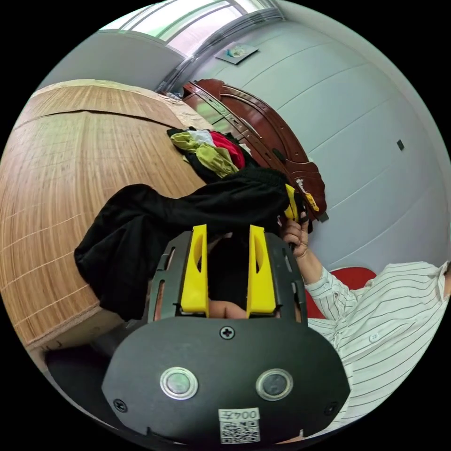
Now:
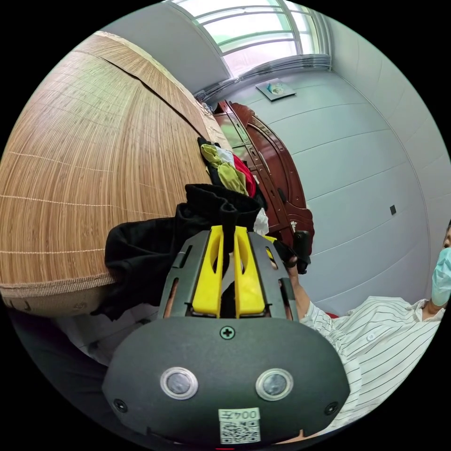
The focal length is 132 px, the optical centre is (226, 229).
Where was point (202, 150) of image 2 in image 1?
[173, 141]
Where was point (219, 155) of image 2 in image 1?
[194, 139]
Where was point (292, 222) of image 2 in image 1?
[298, 180]
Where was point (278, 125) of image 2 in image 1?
[253, 85]
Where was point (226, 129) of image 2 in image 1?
[200, 108]
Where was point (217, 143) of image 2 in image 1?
[191, 127]
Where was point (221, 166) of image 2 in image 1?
[199, 149]
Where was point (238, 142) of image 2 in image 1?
[216, 116]
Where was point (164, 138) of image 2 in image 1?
[125, 151]
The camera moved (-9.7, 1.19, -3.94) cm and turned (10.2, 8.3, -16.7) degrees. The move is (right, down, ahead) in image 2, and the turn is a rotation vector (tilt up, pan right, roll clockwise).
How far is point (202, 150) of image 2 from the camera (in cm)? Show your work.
Same point in image 1: (173, 141)
Lens distortion: too large to triangulate
Estimated depth ~ 63.2 cm
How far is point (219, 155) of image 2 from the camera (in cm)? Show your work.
Same point in image 1: (194, 139)
Lens distortion: too large to triangulate
Estimated depth ~ 74.6 cm
